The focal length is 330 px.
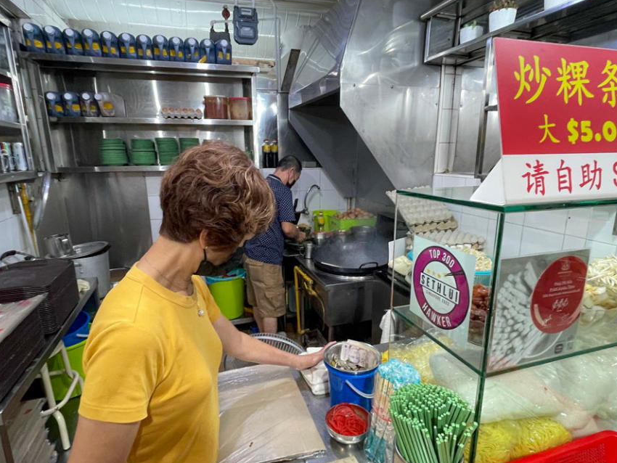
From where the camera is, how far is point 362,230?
2.93 meters

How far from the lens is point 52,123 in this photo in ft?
9.59

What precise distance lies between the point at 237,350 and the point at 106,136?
2990 mm

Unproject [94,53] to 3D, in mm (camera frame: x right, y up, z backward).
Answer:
(-1742, 1446, -2720)

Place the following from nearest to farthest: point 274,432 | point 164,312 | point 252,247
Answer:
1. point 164,312
2. point 274,432
3. point 252,247

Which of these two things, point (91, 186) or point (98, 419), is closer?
point (98, 419)

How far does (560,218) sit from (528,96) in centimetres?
26

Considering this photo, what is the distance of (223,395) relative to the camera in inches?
41.9

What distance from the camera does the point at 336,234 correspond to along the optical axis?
2.96 meters

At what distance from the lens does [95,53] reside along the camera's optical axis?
2.72 metres

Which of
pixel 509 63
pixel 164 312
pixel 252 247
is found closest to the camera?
pixel 509 63

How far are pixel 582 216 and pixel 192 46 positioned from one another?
3131mm

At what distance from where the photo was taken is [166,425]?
0.72 m

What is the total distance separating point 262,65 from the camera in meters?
3.79

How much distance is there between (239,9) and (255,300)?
94.5 inches

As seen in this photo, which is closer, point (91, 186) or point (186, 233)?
point (186, 233)

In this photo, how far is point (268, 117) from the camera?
11.5 ft

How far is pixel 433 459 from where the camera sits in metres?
0.56

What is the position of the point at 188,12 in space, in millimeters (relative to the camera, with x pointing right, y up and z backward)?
(-1128, 2043, -3159)

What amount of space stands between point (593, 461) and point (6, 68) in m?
3.17

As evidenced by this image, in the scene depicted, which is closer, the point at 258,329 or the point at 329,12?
the point at 329,12

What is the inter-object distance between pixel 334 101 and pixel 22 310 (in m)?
2.57

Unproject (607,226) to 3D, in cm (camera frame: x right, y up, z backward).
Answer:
(67, 1, -77)
